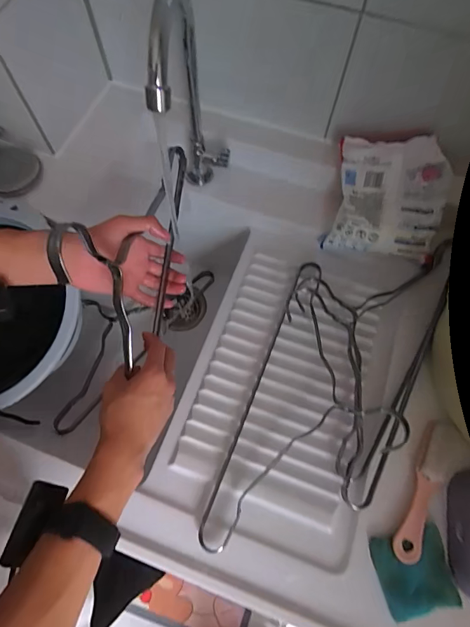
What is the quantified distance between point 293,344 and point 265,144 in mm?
324

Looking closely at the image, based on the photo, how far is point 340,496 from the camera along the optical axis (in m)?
0.443

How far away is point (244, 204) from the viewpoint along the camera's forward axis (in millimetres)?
609

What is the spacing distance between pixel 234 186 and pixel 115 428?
0.421m

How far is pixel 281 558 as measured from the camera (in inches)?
16.41

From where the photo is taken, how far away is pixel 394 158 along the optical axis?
512 millimetres

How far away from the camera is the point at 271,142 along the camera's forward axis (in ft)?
1.924

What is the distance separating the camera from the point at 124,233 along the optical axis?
41.3 centimetres

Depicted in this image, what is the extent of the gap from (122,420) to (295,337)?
0.874 feet

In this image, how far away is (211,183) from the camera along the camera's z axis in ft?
1.997

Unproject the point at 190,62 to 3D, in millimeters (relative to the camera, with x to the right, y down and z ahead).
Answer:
(-57, -320, 467)

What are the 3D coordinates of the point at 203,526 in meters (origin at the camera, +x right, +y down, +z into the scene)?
(-0.037, 0.247, 0.425)

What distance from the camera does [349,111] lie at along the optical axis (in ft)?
1.761

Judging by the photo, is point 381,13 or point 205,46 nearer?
point 381,13

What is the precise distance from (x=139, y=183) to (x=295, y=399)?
0.422m

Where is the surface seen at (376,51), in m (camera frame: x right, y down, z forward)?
(0.176, -0.326, 0.455)

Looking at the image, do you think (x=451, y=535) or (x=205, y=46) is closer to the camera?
(x=451, y=535)

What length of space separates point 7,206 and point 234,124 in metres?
0.361

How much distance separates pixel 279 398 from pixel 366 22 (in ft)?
1.526

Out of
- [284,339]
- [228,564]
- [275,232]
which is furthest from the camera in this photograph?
[275,232]

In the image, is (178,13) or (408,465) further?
(408,465)

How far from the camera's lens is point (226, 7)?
0.438 meters

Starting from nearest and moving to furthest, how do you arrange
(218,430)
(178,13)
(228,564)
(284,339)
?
(178,13) → (228,564) → (218,430) → (284,339)
